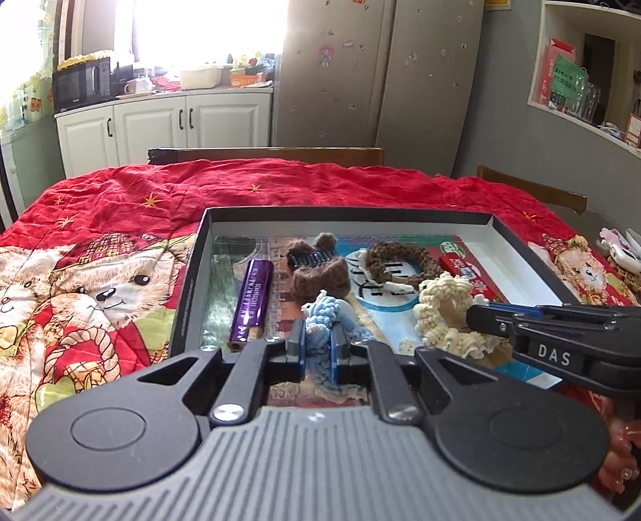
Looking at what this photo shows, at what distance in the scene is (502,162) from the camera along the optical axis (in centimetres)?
113.1

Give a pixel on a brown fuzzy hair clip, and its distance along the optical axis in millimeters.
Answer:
[317,269], 210 millimeters

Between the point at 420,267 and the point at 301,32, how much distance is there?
1124 millimetres

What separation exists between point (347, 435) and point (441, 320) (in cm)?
16.8

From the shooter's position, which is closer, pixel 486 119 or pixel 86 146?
pixel 486 119

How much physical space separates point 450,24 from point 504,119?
510 millimetres

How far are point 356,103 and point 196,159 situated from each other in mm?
880

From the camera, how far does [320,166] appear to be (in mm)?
450

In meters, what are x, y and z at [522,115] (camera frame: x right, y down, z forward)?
(0.885, -0.600, 0.957)

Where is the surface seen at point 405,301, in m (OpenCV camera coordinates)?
(0.070, 0.038, 0.230)

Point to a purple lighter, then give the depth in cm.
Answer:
(252, 305), 19.6 cm

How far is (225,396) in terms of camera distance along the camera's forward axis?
6.6 centimetres

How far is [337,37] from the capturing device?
0.97 meters

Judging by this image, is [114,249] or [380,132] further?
[380,132]

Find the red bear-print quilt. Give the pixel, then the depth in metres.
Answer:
[120, 225], 0.282 metres

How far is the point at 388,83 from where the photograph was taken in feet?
3.65

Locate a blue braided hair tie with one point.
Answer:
(321, 317)

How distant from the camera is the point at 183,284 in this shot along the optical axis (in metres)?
0.17

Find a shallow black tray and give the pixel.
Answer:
(349, 215)

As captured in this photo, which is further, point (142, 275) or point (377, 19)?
point (377, 19)

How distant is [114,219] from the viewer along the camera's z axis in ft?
0.94

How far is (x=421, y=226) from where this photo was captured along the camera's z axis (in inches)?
11.90
